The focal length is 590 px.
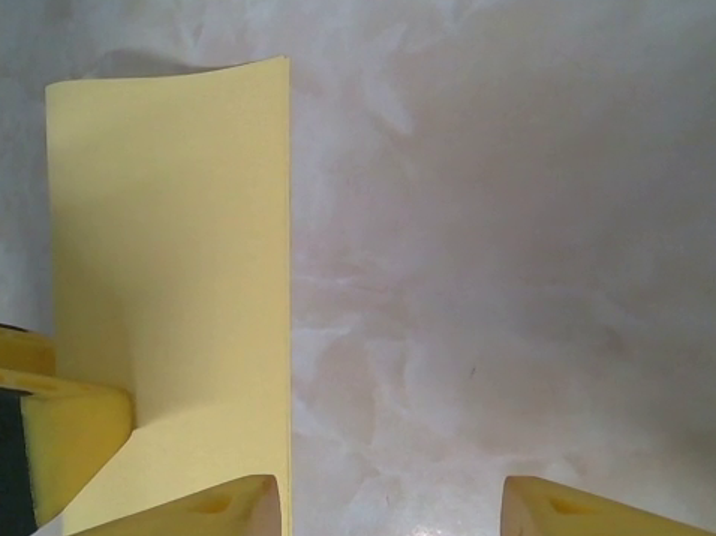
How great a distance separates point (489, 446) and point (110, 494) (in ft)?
0.488

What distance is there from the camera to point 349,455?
147mm

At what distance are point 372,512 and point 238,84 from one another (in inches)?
4.76

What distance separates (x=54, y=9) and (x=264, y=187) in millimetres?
138

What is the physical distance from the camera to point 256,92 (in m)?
0.165

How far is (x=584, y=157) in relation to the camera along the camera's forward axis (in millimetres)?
110

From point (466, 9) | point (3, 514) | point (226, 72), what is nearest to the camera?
point (466, 9)

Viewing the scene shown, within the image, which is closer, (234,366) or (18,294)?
(234,366)

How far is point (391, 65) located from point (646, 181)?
0.064 m

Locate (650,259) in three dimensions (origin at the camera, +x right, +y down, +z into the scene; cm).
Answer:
(5.3, -0.2, 10.3)

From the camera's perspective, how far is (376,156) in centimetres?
14.0

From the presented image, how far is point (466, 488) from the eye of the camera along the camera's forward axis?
0.416 ft

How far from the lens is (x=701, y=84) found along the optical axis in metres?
0.098

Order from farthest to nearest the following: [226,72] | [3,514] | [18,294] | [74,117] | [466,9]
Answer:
[18,294] > [74,117] > [226,72] > [3,514] > [466,9]

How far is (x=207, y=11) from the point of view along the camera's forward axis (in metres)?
0.177

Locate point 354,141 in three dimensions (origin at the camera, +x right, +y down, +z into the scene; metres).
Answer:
(-0.001, -0.031, 0.144)

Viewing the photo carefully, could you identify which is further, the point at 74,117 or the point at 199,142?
the point at 74,117

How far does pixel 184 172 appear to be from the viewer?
0.608 ft

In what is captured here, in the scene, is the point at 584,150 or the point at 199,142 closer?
the point at 584,150

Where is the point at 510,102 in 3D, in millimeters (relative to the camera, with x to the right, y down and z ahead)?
(31, -34, 119)

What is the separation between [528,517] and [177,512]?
0.152 ft

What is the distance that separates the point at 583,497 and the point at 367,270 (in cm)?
7.6

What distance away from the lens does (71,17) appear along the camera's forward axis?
0.742 ft
